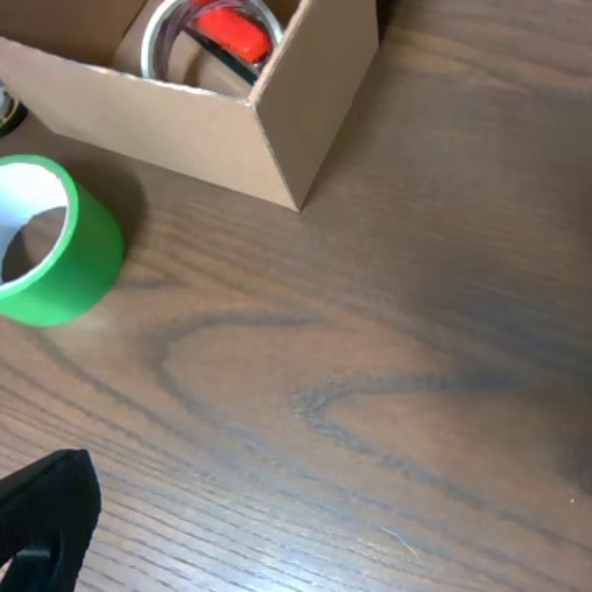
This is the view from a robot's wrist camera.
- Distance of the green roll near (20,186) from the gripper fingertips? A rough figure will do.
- 31 cm
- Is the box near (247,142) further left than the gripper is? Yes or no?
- Yes
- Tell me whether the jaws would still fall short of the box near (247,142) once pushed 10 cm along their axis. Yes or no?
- Yes
